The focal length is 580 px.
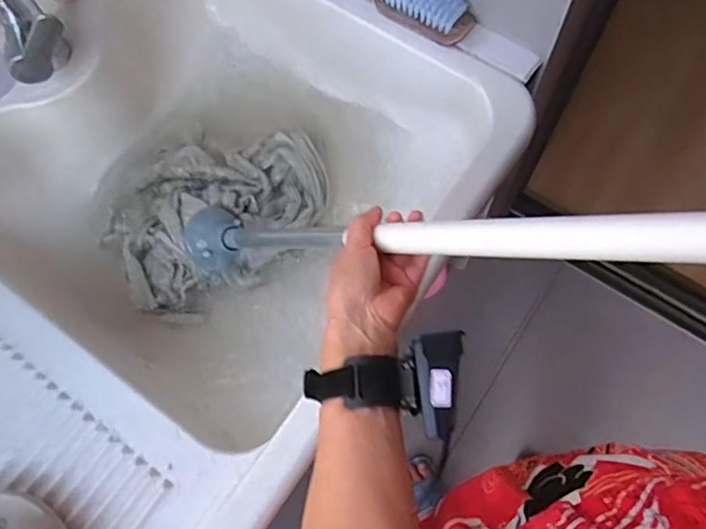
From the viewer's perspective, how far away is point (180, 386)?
70.1 cm

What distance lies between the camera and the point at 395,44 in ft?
2.424

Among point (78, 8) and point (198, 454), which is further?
point (78, 8)

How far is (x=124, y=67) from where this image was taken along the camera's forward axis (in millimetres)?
813

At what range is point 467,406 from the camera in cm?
137.5

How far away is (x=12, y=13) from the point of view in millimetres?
646

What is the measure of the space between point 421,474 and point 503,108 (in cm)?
87.4

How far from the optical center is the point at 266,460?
557 millimetres

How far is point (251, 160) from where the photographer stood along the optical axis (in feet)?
2.739

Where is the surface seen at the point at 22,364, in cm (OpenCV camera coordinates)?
(-36.2, 10.9, 64.9)

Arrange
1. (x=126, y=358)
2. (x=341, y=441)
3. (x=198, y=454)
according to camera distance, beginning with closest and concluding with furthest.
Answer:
(x=341, y=441), (x=198, y=454), (x=126, y=358)

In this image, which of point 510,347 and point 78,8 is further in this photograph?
point 510,347

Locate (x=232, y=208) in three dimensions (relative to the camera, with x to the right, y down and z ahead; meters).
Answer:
(-0.164, -0.076, 0.801)

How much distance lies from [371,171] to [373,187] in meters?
0.025

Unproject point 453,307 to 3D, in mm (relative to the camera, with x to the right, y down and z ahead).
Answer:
(251, 109, 1444)

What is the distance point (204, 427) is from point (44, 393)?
171mm

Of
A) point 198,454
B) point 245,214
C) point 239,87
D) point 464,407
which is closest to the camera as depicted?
point 198,454

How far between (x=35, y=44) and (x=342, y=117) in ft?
1.296

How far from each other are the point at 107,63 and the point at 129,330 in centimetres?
36.1

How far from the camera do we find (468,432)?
4.464 feet

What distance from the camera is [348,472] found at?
1.227 ft

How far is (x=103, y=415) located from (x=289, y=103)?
50.5 cm

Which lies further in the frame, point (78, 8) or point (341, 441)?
point (78, 8)
